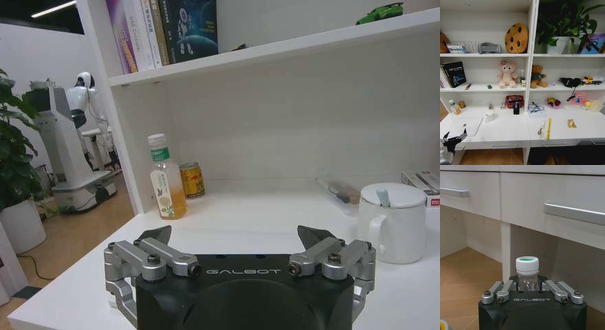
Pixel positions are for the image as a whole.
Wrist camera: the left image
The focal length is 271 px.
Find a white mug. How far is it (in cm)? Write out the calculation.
Location: (393, 221)
Endpoints: (389, 263), (394, 183)
Span in the image = √((394 - 389)² + (263 - 183)²) = 80 px
Real span ≈ 12.1 cm
Distance from the camera = focal length × real span / span in the image = 271 × 12.1 / 80 = 41.0 cm
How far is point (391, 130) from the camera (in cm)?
65.5
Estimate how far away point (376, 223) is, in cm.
36.9
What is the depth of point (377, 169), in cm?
69.6
